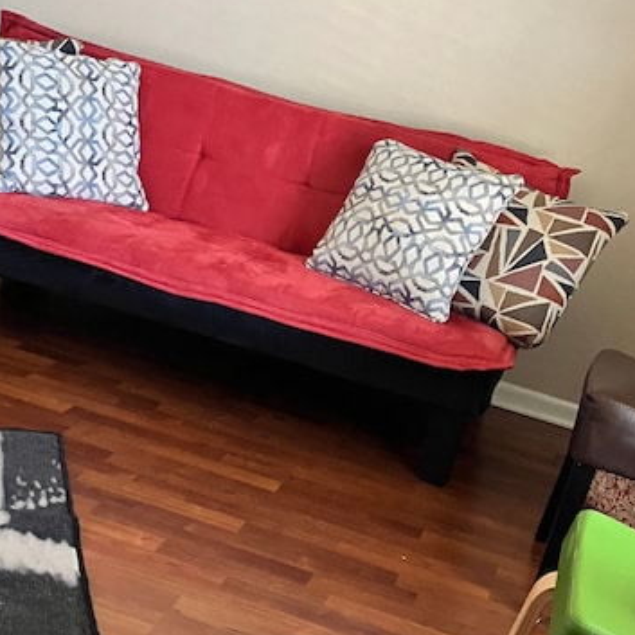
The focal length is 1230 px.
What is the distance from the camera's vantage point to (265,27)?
3.94 meters

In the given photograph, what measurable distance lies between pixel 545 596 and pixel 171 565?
79 centimetres

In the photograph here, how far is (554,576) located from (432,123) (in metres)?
2.29

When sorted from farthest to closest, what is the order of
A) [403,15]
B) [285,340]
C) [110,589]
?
[403,15]
[285,340]
[110,589]

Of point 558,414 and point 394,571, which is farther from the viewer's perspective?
point 558,414

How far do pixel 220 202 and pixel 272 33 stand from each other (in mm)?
647

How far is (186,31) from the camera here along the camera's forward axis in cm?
401

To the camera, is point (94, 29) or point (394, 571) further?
point (94, 29)

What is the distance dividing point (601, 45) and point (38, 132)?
5.62ft

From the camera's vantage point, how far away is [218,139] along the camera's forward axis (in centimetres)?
369

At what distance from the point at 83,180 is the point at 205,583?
1516 mm

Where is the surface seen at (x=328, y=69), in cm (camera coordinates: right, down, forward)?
(3, -80, 393)

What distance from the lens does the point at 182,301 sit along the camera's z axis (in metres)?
3.15

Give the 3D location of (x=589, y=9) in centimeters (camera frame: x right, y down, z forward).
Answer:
(83, -94, 373)

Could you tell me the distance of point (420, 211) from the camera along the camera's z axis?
10.7 ft

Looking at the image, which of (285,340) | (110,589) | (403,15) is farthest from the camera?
(403,15)

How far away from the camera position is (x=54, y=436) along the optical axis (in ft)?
9.16

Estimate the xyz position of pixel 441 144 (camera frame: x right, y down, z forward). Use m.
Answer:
(0.37, -0.51, 3.62)

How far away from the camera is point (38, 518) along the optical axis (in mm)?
2367

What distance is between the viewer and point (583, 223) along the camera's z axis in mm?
3336

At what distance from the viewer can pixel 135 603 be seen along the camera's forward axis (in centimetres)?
219

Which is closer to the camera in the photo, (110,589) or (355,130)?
(110,589)

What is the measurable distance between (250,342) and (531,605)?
1417mm
